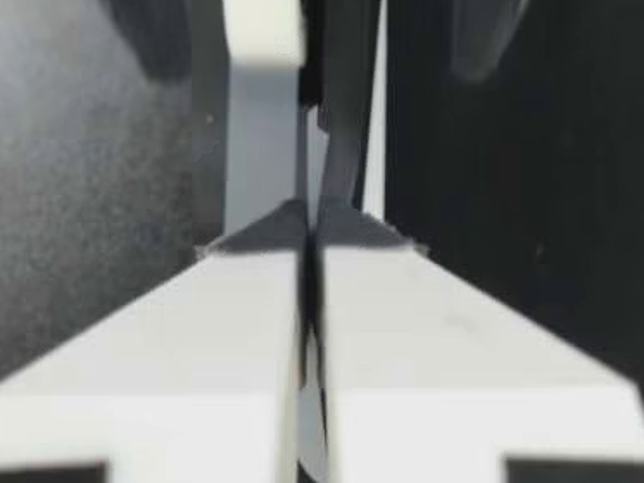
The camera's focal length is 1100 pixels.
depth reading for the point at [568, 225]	0.356 m
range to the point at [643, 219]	0.354 m
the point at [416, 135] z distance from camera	0.355 m
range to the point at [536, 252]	0.359 m
